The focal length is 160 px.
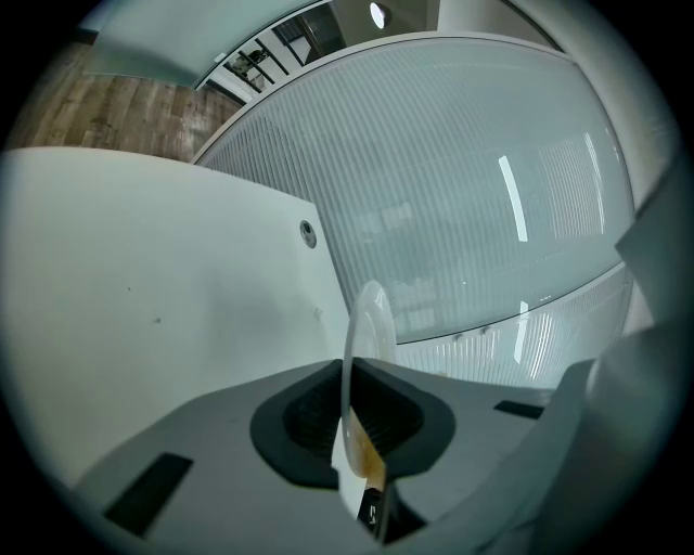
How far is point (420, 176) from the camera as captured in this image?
385 millimetres

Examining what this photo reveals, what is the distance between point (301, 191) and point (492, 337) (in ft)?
2.61

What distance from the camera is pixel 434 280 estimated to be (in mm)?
441

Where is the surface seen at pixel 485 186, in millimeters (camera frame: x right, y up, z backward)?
(390, 248, -341)

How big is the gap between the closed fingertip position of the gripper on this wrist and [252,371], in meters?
0.14

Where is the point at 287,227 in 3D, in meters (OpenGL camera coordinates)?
(-0.106, 0.089, -0.284)

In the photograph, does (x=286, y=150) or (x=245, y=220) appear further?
(x=286, y=150)

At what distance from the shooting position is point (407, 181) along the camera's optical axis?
0.40 meters

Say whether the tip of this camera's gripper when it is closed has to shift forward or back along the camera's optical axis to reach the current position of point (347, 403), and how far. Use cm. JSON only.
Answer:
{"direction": "back", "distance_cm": 2.0}

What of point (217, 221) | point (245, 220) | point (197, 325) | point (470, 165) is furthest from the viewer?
point (470, 165)

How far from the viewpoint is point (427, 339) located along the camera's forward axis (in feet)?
1.58

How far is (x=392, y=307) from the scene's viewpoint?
1.615 ft

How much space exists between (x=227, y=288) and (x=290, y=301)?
10.8 centimetres

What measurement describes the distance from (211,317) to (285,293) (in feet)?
0.40

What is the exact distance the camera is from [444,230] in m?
0.40

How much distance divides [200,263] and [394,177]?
0.47 metres

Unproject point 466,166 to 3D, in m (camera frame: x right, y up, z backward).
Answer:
(0.336, 0.304, -0.343)

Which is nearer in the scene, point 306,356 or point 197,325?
point 197,325

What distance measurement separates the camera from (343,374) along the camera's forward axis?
9.2cm

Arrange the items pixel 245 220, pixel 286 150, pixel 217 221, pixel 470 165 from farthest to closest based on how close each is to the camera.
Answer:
pixel 286 150 > pixel 470 165 > pixel 245 220 > pixel 217 221

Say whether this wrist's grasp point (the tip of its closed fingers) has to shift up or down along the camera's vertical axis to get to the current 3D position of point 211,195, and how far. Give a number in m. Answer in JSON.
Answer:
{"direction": "up", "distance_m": 0.145}

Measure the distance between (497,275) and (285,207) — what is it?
588 mm

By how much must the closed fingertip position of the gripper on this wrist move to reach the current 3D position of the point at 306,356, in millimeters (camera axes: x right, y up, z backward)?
(-74, -81, -142)

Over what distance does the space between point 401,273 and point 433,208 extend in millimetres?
204

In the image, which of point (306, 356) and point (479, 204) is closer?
point (306, 356)

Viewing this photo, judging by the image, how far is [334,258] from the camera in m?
0.50

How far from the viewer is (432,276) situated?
1.445 ft
